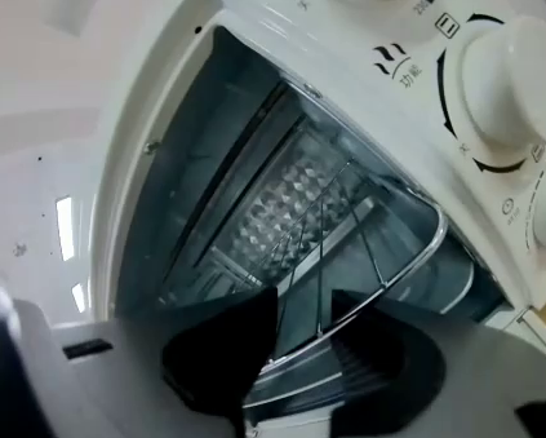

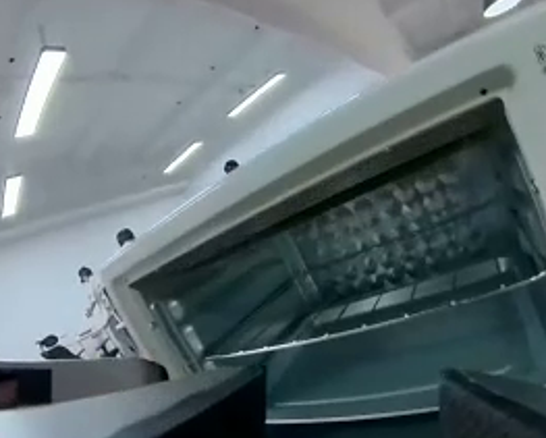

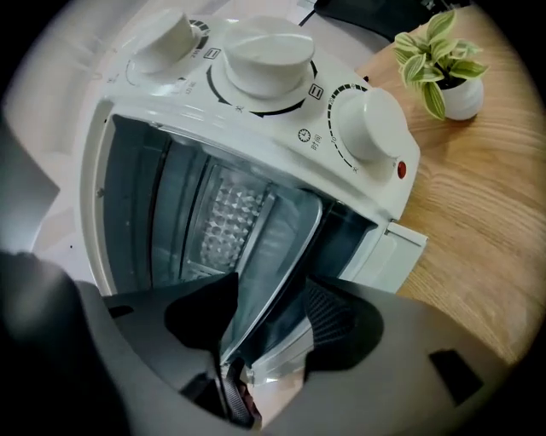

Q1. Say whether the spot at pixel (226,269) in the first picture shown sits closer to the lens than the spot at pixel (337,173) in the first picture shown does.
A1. no

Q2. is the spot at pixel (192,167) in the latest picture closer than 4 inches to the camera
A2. no

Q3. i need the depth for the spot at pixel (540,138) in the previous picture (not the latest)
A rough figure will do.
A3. 4 inches.

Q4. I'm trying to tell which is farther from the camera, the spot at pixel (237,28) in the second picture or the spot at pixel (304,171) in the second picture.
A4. The spot at pixel (237,28) in the second picture.

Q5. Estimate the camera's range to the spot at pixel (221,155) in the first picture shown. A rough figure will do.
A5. The camera is 5 inches from the spot at pixel (221,155) in the first picture shown.

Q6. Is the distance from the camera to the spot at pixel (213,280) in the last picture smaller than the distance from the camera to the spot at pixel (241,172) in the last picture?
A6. yes

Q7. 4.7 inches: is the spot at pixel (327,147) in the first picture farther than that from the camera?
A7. yes

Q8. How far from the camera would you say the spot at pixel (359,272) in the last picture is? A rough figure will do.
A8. Estimated at 4 inches.

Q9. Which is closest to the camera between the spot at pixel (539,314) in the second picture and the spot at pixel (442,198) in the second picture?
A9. Closer: the spot at pixel (539,314) in the second picture

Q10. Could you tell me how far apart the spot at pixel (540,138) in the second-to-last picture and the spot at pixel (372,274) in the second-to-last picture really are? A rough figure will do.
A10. Roughly 13 inches in a straight line.

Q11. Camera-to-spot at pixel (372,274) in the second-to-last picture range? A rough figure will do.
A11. Maybe 16 inches.

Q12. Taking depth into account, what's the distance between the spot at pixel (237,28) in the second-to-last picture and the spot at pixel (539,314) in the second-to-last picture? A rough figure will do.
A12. The distance is about 177 inches.

